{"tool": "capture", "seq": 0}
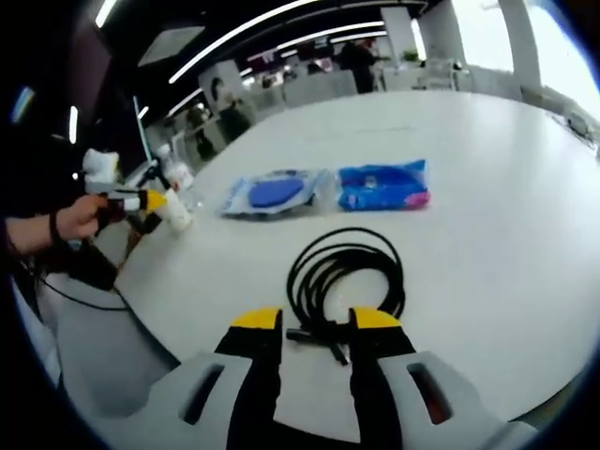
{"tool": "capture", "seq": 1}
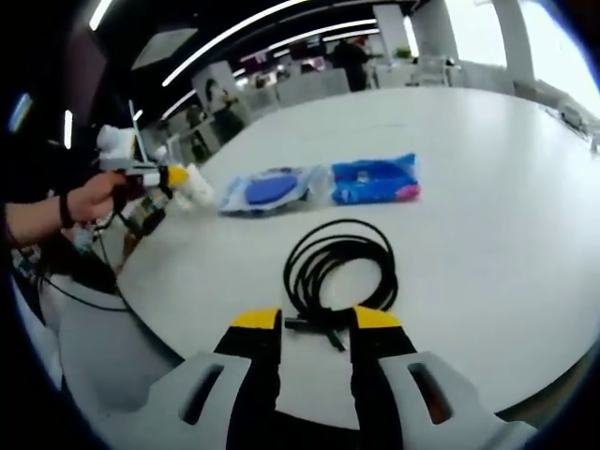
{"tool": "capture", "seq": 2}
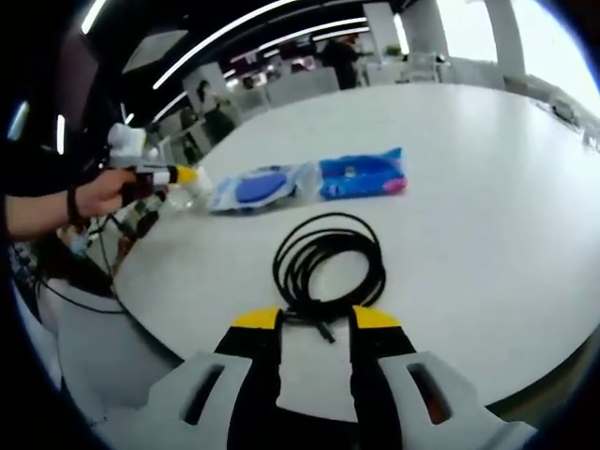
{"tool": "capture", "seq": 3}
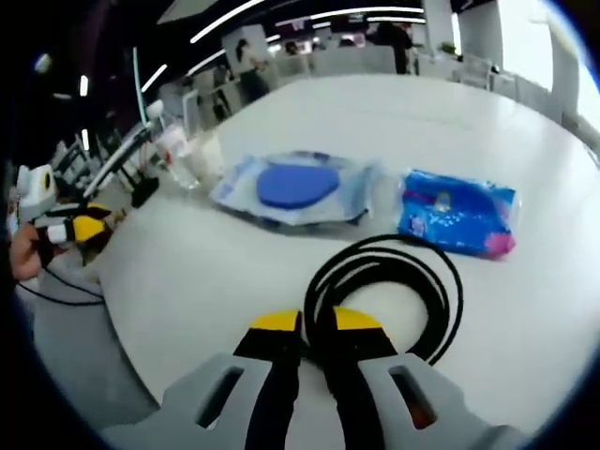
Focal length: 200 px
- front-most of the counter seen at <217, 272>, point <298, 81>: the counter seen at <217, 272>
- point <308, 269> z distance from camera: 166 millimetres
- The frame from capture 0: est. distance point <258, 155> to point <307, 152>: 182 millimetres
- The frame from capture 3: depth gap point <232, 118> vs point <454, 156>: 374 millimetres
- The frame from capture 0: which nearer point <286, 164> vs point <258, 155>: point <286, 164>
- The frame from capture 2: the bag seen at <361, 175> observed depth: 280 millimetres
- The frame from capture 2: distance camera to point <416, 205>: 224 millimetres
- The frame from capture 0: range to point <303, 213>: 292 millimetres
